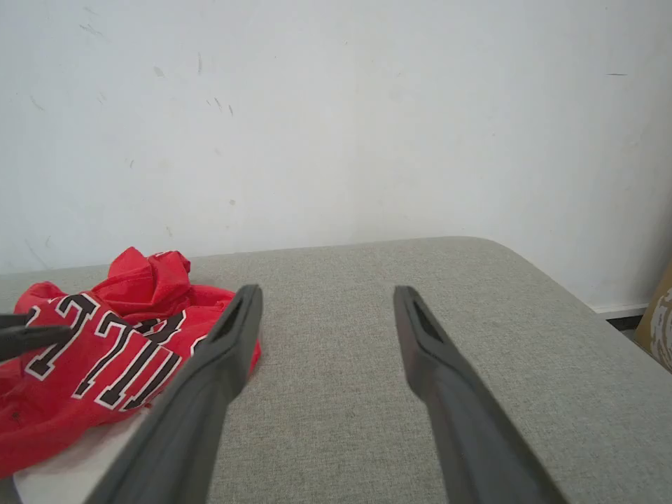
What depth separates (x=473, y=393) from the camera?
71 mm

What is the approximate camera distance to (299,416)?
252mm

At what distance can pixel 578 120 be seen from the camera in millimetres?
599

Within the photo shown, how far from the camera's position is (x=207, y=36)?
490 mm

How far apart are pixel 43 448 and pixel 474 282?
16.27 inches

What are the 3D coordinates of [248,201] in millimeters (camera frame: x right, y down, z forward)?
(-157, -90, 612)

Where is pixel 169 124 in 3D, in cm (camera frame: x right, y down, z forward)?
(-26.6, -20.2, 54.0)

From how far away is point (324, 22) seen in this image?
497mm

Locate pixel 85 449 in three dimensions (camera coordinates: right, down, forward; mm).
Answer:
(-164, 129, 217)

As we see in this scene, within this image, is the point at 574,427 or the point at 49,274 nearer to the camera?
the point at 574,427

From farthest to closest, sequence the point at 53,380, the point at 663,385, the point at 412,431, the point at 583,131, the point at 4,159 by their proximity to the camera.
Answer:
the point at 583,131
the point at 4,159
the point at 663,385
the point at 412,431
the point at 53,380

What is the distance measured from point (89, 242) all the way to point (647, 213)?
1100mm

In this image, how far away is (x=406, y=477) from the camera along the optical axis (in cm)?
21.7

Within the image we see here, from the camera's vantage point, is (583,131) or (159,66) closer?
(159,66)

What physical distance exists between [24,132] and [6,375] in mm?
504

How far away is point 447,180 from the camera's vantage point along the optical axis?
630mm

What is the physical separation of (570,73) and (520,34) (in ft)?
0.375

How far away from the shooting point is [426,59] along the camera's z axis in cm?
53.3

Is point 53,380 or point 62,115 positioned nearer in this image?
point 53,380

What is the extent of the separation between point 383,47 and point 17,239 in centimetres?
71.6

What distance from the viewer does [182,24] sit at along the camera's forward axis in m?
0.480

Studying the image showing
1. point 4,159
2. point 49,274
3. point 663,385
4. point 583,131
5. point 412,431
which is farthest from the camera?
point 583,131

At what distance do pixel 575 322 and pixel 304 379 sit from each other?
288 mm
